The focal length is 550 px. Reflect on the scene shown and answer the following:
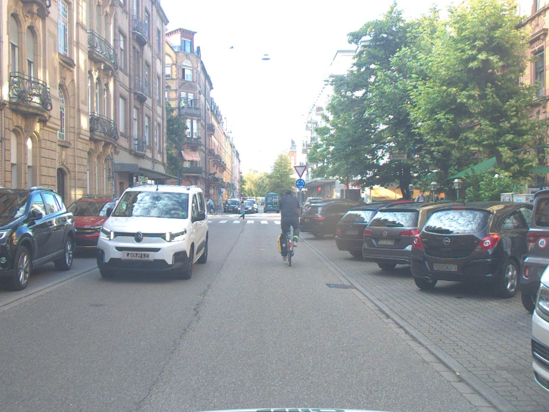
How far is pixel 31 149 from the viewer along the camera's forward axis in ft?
63.9

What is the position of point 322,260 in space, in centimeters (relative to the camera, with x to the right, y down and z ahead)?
(128, 139, 1481)

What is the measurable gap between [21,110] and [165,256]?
10.1m

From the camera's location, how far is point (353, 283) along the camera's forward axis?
11055 mm

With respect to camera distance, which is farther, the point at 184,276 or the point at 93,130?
the point at 93,130

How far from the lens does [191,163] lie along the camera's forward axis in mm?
68854

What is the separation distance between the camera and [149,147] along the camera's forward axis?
3897 cm

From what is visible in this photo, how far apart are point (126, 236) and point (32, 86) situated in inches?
425

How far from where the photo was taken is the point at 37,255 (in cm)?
990

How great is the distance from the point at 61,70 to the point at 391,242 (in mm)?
16292

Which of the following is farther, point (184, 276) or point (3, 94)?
point (3, 94)

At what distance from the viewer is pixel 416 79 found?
22523 mm

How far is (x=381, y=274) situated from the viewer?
1204cm

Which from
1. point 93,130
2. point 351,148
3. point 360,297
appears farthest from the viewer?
point 351,148

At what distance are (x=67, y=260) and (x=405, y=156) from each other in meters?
24.7

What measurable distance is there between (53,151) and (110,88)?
9213 mm

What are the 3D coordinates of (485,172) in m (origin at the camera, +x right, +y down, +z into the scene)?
(7.73, -1.18, 20.38)

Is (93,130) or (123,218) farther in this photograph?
(93,130)

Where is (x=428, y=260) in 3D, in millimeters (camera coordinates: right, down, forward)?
(2568, 856, 9243)

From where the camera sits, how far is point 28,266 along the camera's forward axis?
937cm

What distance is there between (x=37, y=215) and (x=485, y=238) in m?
7.56

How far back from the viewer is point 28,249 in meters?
9.49

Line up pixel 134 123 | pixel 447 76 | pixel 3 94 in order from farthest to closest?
pixel 134 123 → pixel 447 76 → pixel 3 94
